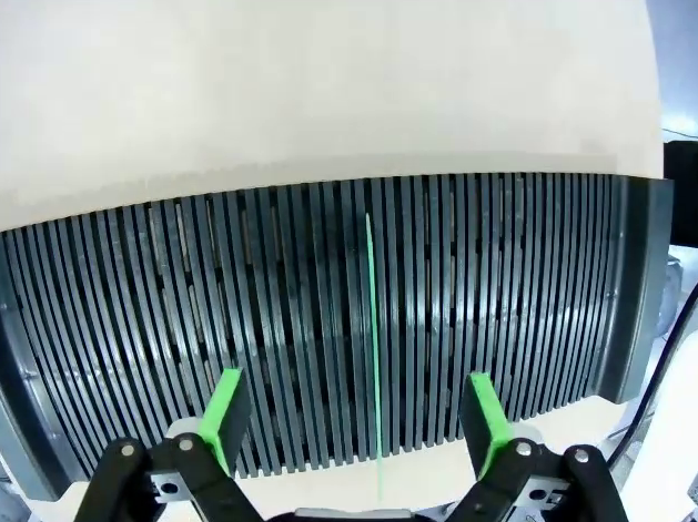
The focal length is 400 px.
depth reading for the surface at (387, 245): 21 cm
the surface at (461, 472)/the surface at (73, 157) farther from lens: The surface at (461, 472)
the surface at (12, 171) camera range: 17 cm
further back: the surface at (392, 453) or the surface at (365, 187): The surface at (392, 453)
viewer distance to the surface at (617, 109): 24 cm
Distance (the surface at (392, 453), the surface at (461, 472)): 9 cm
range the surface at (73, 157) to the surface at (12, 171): 5 cm
